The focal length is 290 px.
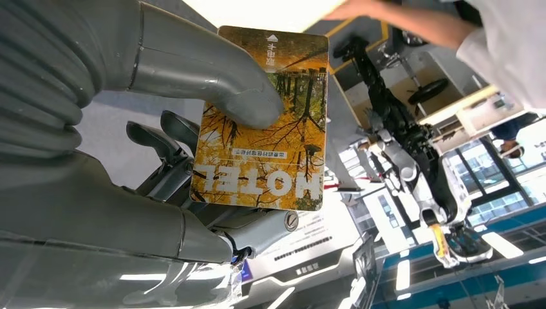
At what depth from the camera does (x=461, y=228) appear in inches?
70.87

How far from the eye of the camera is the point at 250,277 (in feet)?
27.39
